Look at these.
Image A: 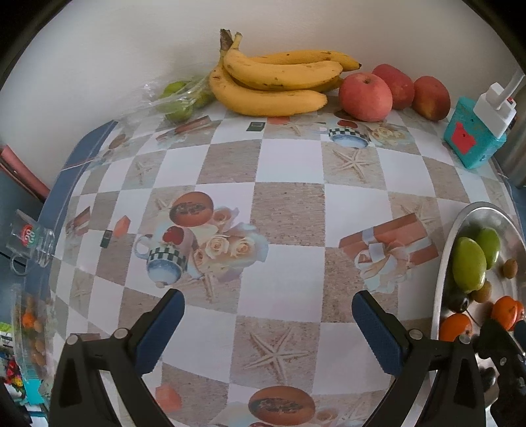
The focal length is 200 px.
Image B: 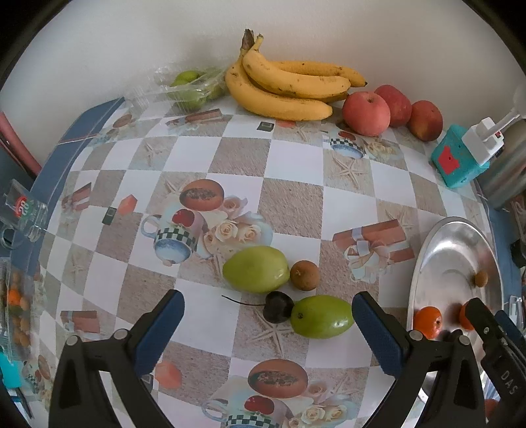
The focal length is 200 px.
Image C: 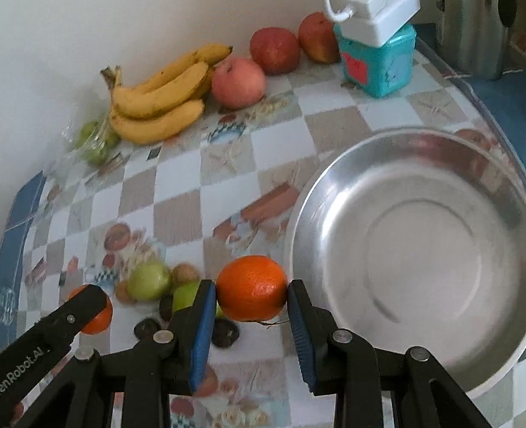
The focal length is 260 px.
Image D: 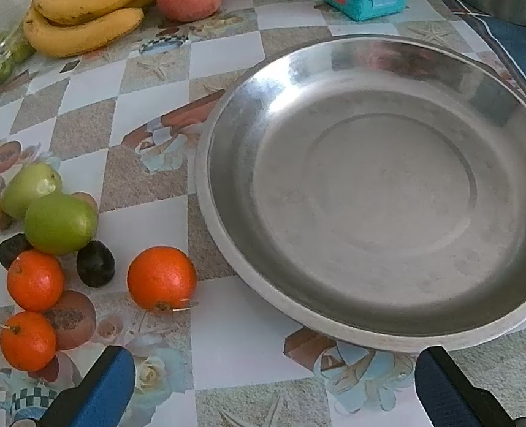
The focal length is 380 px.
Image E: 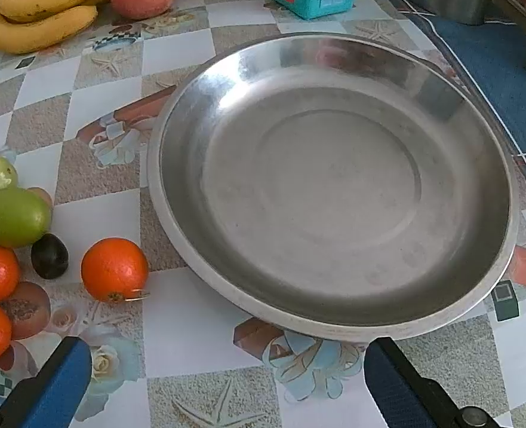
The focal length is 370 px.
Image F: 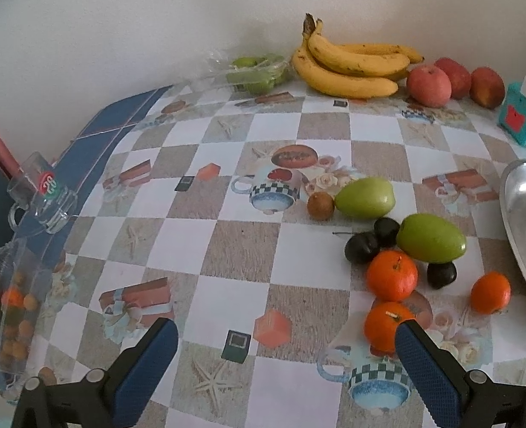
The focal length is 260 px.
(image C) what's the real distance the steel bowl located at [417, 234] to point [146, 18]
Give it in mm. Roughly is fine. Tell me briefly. Straight line: 477 mm.
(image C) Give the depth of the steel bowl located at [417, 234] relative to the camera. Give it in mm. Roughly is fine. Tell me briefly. Around 200 mm.
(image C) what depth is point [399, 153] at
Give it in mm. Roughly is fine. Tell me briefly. Estimated at 219 mm.
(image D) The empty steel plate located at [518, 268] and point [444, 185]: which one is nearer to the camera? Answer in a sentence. The empty steel plate located at [518, 268] is nearer.
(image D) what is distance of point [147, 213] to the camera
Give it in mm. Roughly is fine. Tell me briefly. Estimated at 239 mm.
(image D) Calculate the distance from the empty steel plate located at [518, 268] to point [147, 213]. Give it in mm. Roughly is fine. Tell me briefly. About 231 mm.
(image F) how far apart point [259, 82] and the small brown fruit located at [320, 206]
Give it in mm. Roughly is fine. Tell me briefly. Somewhere around 266 mm.
